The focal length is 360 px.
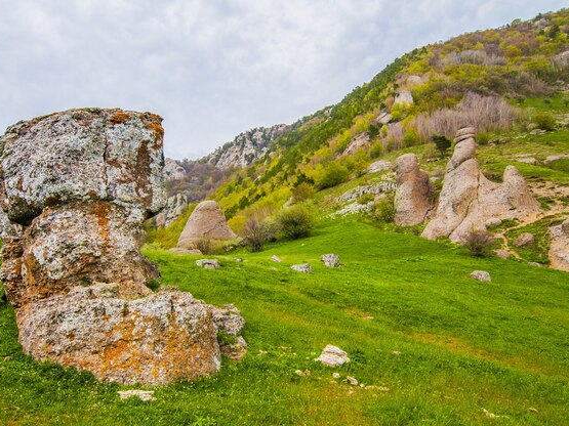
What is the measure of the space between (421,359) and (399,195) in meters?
43.1

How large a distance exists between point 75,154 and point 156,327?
22.6ft

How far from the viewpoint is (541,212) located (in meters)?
38.6

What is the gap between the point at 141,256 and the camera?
13353mm

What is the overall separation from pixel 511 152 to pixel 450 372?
6139cm

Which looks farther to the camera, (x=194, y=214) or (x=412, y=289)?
(x=194, y=214)

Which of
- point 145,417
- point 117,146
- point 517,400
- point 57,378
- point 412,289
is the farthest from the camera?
point 412,289

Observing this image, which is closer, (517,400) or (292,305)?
(517,400)

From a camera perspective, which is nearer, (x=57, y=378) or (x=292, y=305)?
(x=57, y=378)

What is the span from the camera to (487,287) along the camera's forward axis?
27322mm

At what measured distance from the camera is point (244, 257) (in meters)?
39.2

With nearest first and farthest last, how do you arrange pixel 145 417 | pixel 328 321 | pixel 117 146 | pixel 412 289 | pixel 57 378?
pixel 145 417
pixel 57 378
pixel 117 146
pixel 328 321
pixel 412 289

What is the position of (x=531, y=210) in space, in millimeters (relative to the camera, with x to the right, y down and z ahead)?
(26150, -258, 39371)

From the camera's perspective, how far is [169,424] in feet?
23.0

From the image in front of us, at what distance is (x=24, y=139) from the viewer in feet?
41.0

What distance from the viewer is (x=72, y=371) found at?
28.2ft

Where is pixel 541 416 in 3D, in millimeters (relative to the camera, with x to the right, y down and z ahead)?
(6875, 5448, 9945)

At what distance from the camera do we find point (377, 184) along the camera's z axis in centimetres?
6553

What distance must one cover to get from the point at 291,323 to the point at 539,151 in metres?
61.6

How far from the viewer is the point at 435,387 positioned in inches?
425

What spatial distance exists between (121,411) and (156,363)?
1749 millimetres

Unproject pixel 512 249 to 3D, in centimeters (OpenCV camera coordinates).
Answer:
(2174, 349, 3549)

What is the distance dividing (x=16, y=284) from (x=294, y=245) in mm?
39551
